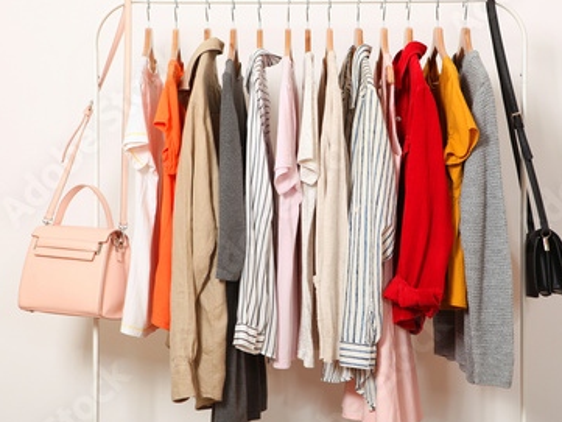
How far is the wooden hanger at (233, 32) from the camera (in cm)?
143.4
